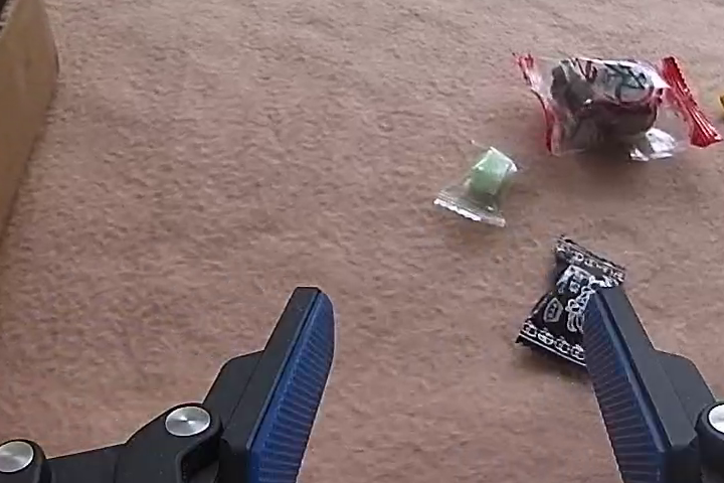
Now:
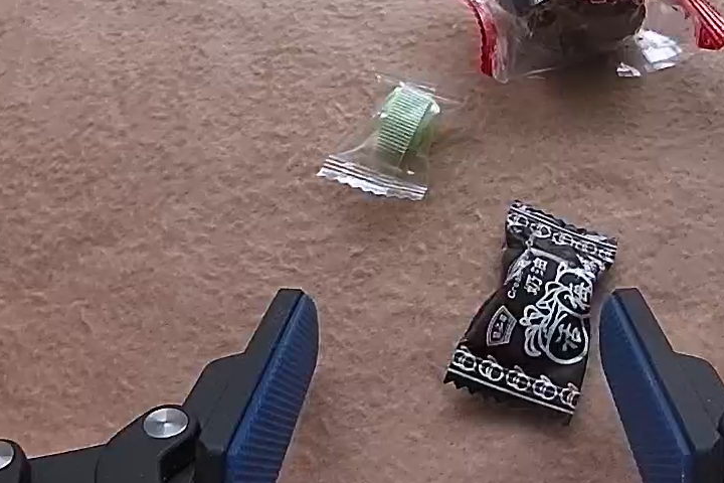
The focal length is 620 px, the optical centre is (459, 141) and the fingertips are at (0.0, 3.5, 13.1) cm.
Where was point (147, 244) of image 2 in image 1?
[305, 236]
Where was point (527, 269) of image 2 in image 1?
[570, 277]
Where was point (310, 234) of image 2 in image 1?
[424, 242]
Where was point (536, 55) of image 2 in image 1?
[578, 139]
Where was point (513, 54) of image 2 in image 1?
[564, 136]
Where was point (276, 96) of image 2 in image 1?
[396, 144]
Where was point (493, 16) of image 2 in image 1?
[552, 108]
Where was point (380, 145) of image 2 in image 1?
[474, 188]
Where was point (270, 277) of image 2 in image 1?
[398, 267]
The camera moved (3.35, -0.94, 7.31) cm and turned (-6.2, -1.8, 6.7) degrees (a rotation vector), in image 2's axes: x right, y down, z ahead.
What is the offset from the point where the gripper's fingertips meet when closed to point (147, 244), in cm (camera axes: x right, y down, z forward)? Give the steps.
Same point in image 1: (305, 236)
Lens distortion: too large to triangulate
Depth ≈ 13.6 cm
Right of the camera ≈ -7.6 cm
Down from the camera ≈ 2.5 cm
From the fingertips = (right, down, depth) - fingertips = (-7.6, 2.5, 13.6) - (0.0, 3.5, 13.1) = (-7.6, -1.0, 0.5) cm
Between the fingers? no
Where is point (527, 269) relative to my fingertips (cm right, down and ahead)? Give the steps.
Same point in image 1: (570, 277)
Lens distortion: small
With the camera's turn undone = (570, 277) rotated by (6.2, 1.8, -6.7) degrees = (599, 194)
Parallax in y = 194 - 269 = -75 px
Pixels from centre = 194 - 141 = 53 px
Depth = (focal length × move down - pixels from centre × move ahead) / parallax = (620 × (-0.94) - 53 × 7.31) / (-75) = (-582.8 - 387.43) / (-75) = -970.23 / (-75) = 12.9 cm
Right of the camera = (x - centre x) × depth / focal length = (527 - 459) × 12.9 / 620 = 1.4 cm
Down from the camera = (y - centre y) × depth / focal length = (269 - 141) × 12.9 / 620 = 2.7 cm
From the fingertips = (right, down, depth) - fingertips = (1.4, 2.7, 12.9) - (0.0, 3.5, 13.1) = (1.4, -0.8, -0.2) cm
Between the fingers? yes
